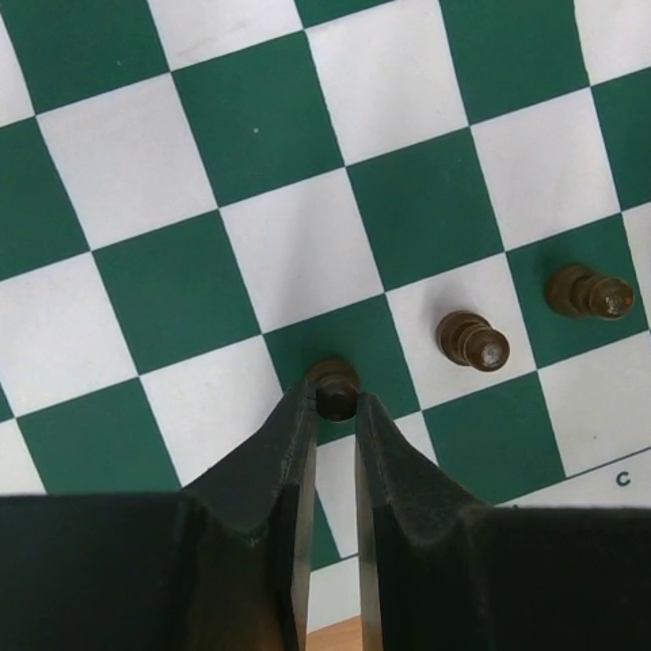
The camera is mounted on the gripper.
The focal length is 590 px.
Q1. Estimate the straight-line distance from the gripper tips to the board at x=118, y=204.
A1. around 3 inches

Q2. I'm aiming for the dark brown pawn at x=474, y=345: left or right from here?
A2. right

